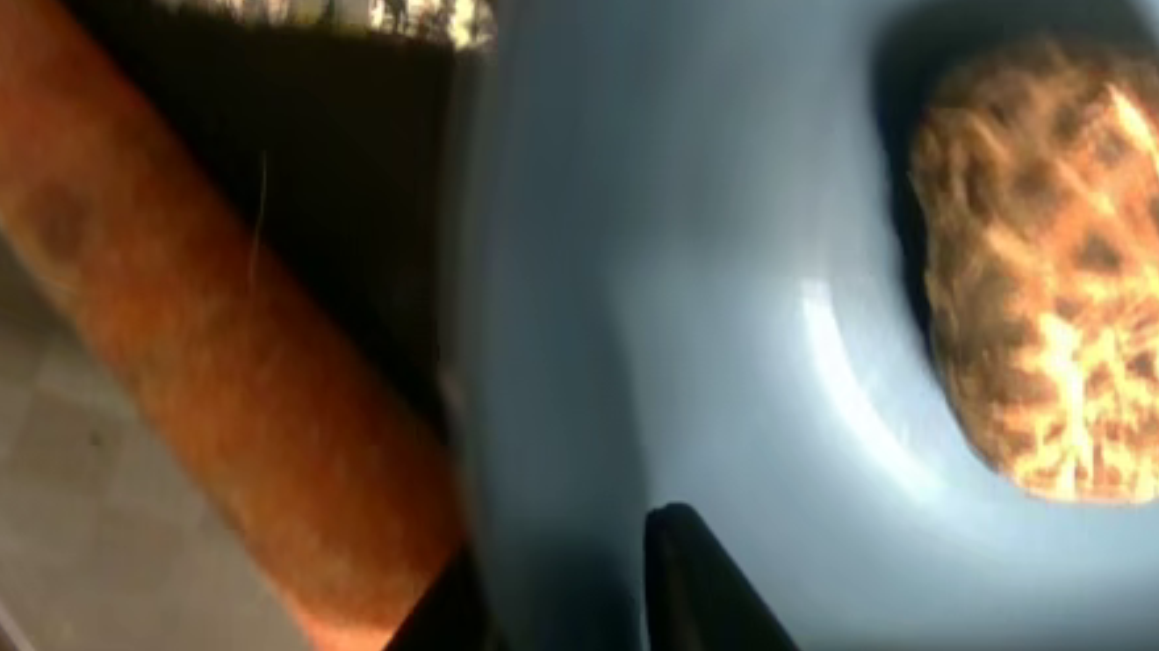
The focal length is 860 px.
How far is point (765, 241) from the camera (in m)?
0.10
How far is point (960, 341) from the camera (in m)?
0.09
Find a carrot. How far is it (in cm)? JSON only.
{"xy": [293, 433], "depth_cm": 9.1}
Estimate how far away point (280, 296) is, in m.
0.09
